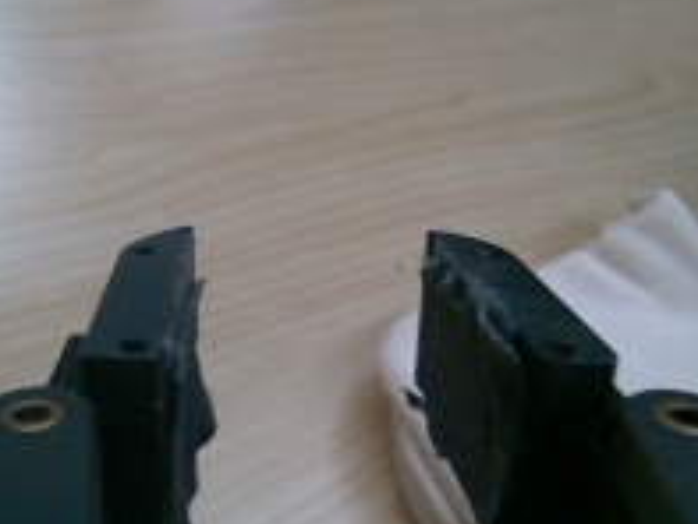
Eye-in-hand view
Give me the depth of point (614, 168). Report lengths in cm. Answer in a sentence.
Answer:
The z-distance from the camera to point (614, 168) is 31.7cm.
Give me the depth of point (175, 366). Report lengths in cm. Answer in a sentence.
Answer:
The z-distance from the camera to point (175, 366) is 7.9cm.
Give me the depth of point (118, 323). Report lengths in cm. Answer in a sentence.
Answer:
The z-distance from the camera to point (118, 323) is 8.0cm.
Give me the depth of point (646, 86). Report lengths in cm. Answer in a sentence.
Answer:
The z-distance from the camera to point (646, 86) is 39.0cm.
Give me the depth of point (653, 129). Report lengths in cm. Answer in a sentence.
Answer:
The z-distance from the camera to point (653, 129) is 35.5cm.
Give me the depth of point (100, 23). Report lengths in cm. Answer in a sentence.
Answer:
The z-distance from the camera to point (100, 23) is 27.1cm.
